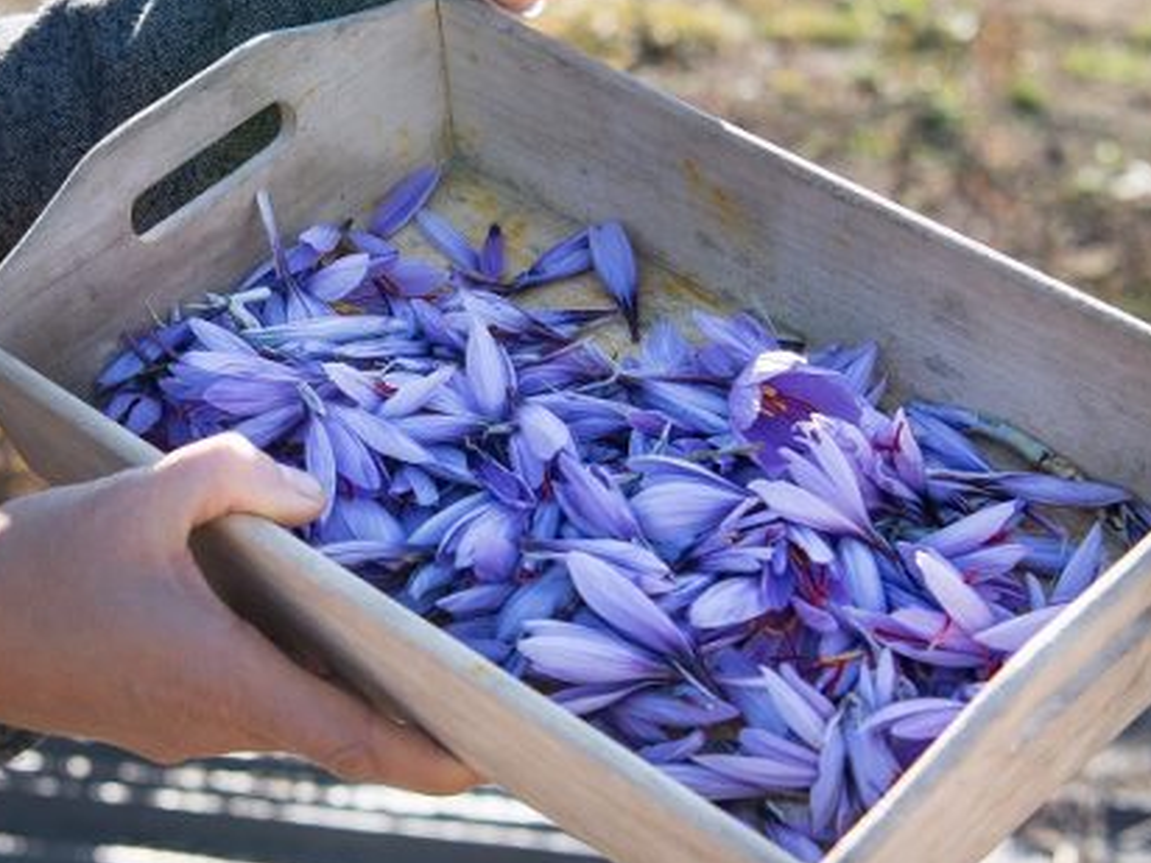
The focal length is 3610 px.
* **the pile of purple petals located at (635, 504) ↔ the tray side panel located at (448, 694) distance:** 123 millimetres
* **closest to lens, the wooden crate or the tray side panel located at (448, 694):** The tray side panel
